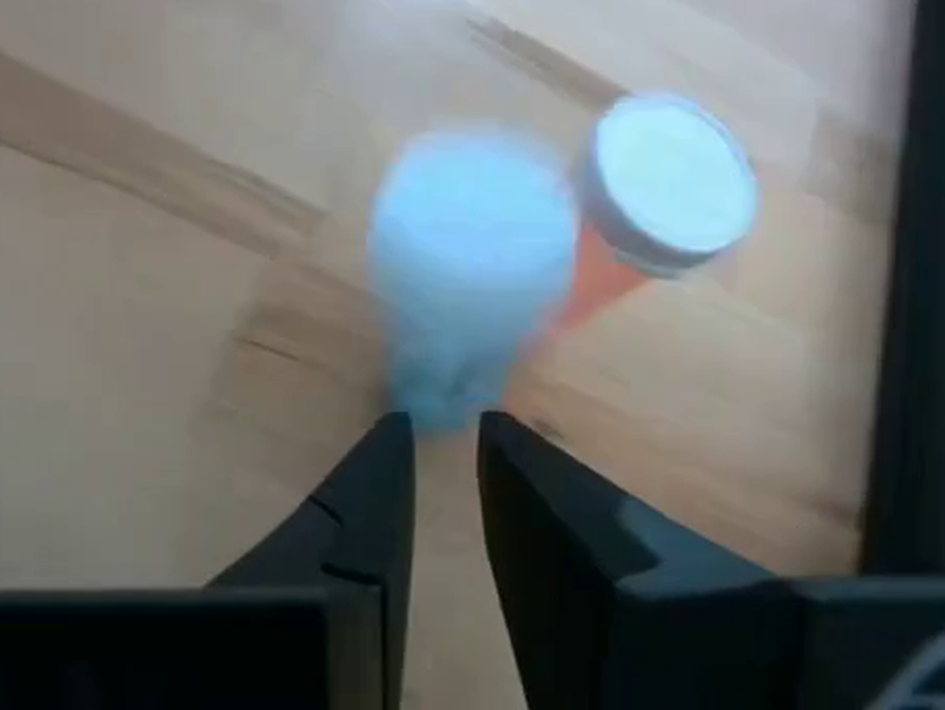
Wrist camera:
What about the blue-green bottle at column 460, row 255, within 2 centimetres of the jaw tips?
no

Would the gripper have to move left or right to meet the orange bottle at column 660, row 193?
right

